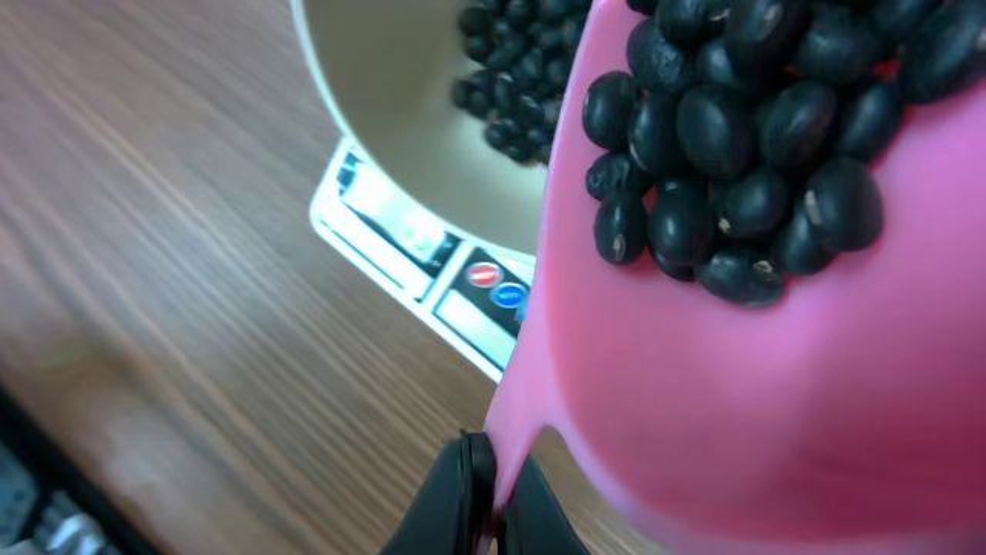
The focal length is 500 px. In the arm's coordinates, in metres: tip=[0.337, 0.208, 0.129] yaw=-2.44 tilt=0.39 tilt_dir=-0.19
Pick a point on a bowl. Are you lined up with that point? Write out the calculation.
Bowl: pixel (381, 45)
Spot straight below the gripper: (566, 316)
Gap right in the picture ≈ -0.053 m
Gap up in the picture ≈ 0.100 m
Picture right, in the arm's axes = (cos(yaw), sin(yaw)) = (cos(-2.44), sin(-2.44)) = (-0.764, -0.645)
Picture up, in the arm's axes = (-sin(yaw), cos(yaw)) = (0.645, -0.764)
Move = gap right × picture right + gap up × picture up = -0.053 × (-0.764, -0.645) + 0.100 × (0.645, -0.764) = (0.105, -0.042) m
New position = tip + move = (0.337, 0.208) + (0.105, -0.042) = (0.442, 0.166) m
Length of the move = √(0.105² + (-0.042)²) = 0.113 m
Lined up (within 0.02 m)? 0.113 ≥ 0.02, so no
